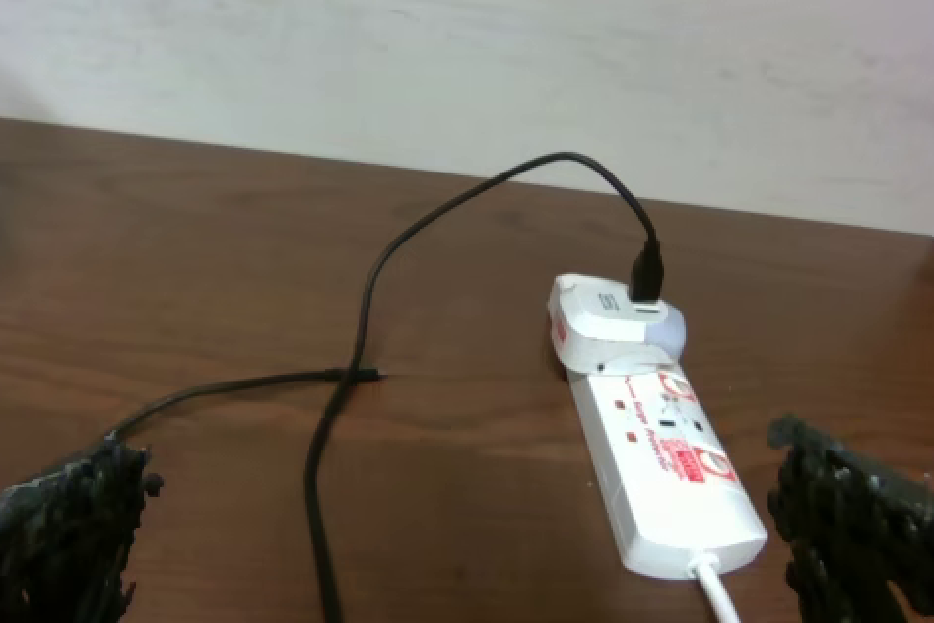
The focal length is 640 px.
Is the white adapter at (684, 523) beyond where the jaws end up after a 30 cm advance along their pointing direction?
no
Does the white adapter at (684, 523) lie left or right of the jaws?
For the white adapter at (684, 523), it's right.
